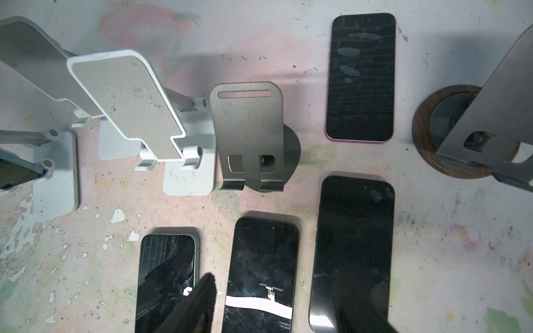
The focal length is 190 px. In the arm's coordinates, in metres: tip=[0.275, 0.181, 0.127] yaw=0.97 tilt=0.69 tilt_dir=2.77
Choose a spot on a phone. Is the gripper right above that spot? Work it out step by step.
Phone: pixel (359, 115)
Going straight down, the gripper lands at: (287, 246)
Offset right in the image ≈ 0.083 m
Offset up in the image ≈ 0.131 m
Image right, in the arm's axes = (cos(yaw), sin(yaw)) = (cos(0.97), sin(0.97)) = (0.565, 0.825)
Image up, in the arm's axes = (-sin(yaw), cos(yaw)) = (-0.825, 0.565)
Move = offset right * image right + offset up * image up = 0.083 * (0.565, 0.825) + 0.131 * (-0.825, 0.565) = (-0.061, 0.142) m
Goal = tip + move = (0.275, 0.181) + (-0.061, 0.142) = (0.214, 0.323) m
Distance to move = sqrt((-0.061)^2 + 0.142^2) = 0.155 m
Lined up (within 0.02 m)? 0.155 >= 0.02, so no
